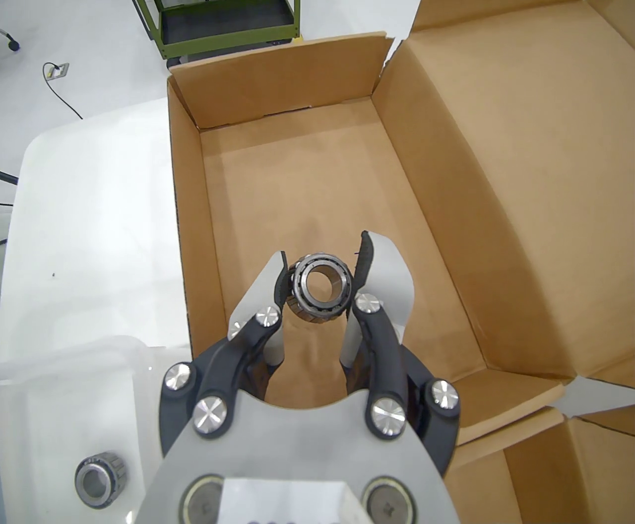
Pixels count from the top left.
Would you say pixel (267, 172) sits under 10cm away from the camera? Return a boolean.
false

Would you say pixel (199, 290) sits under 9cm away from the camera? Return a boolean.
false

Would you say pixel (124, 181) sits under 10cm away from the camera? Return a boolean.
false

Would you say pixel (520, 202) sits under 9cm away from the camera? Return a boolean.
false

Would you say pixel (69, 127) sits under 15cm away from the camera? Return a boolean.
false

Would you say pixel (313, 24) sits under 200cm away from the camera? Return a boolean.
true

